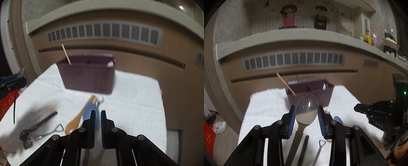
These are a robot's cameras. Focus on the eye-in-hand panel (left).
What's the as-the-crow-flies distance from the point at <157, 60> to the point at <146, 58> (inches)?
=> 2.1in.
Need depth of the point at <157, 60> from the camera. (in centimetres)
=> 30.2cm.
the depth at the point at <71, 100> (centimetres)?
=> 26.2cm.
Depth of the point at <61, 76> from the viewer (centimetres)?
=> 27.3cm.
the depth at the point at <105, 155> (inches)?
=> 5.3in.
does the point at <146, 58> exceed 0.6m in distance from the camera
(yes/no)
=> No.
